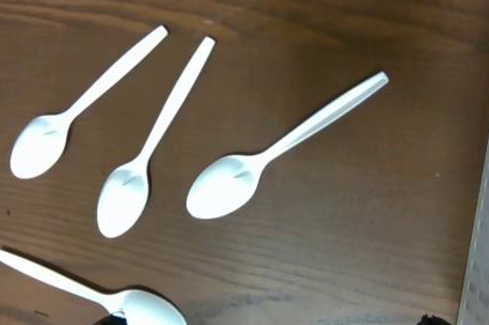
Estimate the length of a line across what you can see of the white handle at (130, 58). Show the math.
Real span ≈ 10.1 cm
Endpoints: (68, 115), (165, 28)
Span in the image = √((165 − 68)² + (115 − 28)²) = 130 px
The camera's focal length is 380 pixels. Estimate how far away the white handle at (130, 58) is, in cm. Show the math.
Distance from the camera = focal length × real span / span in the image = 380 × 10.1 / 130 = 29.5 cm
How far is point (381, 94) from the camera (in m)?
0.257
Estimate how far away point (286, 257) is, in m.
0.274
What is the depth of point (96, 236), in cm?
29.5
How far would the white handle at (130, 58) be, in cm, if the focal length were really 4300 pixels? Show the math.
Distance from the camera = focal length × real span / span in the image = 4300 × 10.1 / 130 = 334.1 cm
